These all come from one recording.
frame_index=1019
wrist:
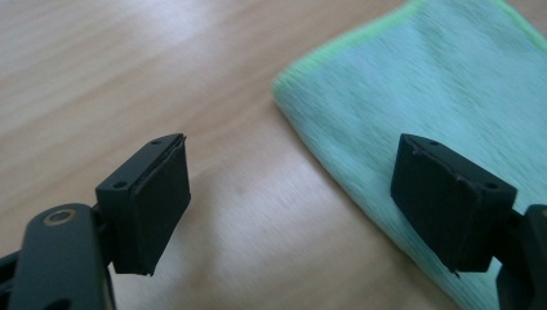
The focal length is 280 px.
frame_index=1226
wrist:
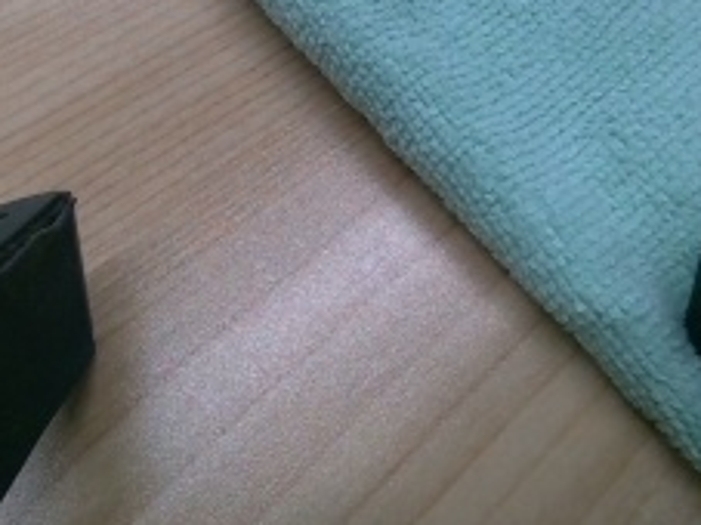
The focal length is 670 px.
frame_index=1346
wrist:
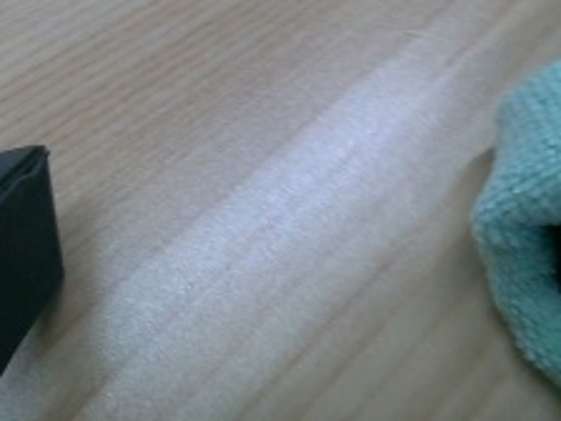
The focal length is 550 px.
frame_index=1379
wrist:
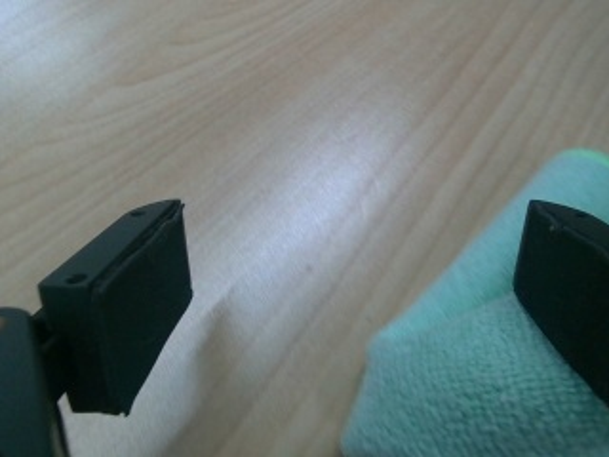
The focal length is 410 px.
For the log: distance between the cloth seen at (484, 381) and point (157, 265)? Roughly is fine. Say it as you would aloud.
seven centimetres

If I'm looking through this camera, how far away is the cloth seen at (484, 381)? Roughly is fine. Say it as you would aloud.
eight centimetres

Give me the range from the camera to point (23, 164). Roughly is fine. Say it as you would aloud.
fifteen centimetres

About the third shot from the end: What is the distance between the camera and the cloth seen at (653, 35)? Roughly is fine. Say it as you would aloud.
eleven centimetres

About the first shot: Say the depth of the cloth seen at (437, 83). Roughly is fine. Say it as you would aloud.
twelve centimetres

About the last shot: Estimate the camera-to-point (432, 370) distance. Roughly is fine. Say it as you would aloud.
nine centimetres

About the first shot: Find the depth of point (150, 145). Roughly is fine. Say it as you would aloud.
nine centimetres

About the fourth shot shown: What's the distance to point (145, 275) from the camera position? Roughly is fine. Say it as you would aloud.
eight centimetres

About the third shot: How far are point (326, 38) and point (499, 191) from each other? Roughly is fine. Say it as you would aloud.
five centimetres

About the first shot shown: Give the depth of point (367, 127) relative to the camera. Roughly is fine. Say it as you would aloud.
eleven centimetres

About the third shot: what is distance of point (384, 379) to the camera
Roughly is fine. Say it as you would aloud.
nine centimetres

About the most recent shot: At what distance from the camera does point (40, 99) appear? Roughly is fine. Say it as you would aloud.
sixteen centimetres

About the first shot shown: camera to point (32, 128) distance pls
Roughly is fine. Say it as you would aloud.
twelve centimetres

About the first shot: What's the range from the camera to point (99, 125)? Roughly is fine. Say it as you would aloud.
twelve centimetres

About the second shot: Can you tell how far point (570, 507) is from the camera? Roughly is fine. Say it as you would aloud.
nine centimetres

